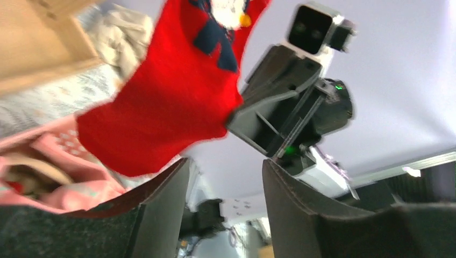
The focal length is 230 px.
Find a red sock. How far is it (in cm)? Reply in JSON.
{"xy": [170, 109], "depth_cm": 15.0}
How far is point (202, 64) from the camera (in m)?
0.155
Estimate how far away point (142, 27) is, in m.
0.592
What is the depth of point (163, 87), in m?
0.142
